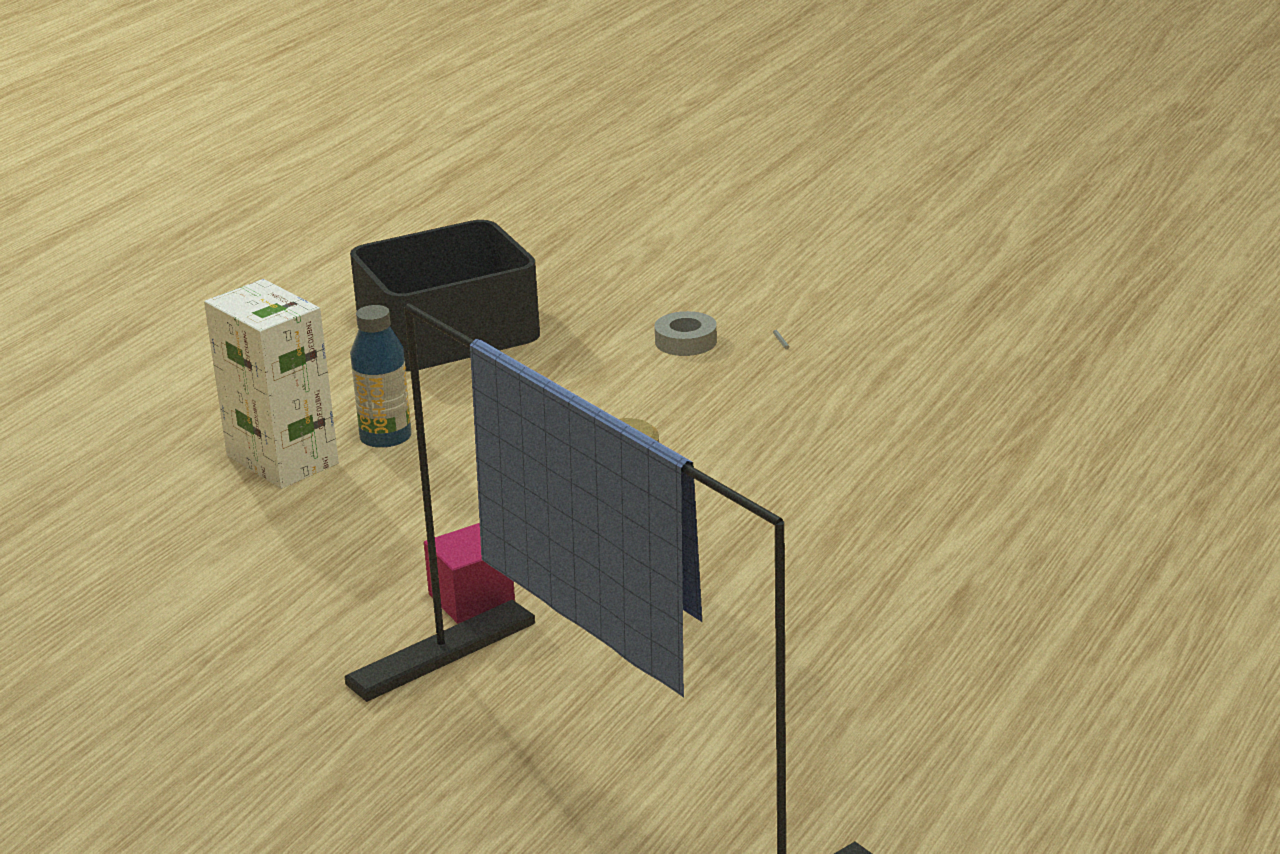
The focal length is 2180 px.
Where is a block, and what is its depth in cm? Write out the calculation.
Location: (466, 575)
Edge pixels: (452, 532), (484, 611)
Size in pixels = sqrt((484 - 452)**2 + (611 - 532)**2) = 85 px
Physical size ~ 6.9 cm
Distance from the camera = focal length * physical size / size in pixels = 2180 * 6.9 / 85 = 177.0 cm
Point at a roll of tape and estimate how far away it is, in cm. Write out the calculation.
Location: (685, 333)
Edge pixels: (655, 333), (716, 333)
Size in pixels = 716 - 655 = 61 px
Physical size ~ 6.0 cm
Distance from the camera = focal length * physical size / size in pixels = 2180 * 6.0 / 61 = 214.4 cm
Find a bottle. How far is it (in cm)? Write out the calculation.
Location: (379, 380)
Edge pixels: (371, 305), (386, 446)
Size in pixels = sqrt((386 - 371)**2 + (446 - 305)**2) = 142 px
Physical size ~ 13.4 cm
Distance from the camera = focal length * physical size / size in pixels = 2180 * 13.4 / 142 = 205.7 cm
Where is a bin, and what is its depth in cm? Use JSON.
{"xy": [459, 305], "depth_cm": 213.9}
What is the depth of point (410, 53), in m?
2.984
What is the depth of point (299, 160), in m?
2.652
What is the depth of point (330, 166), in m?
2.631
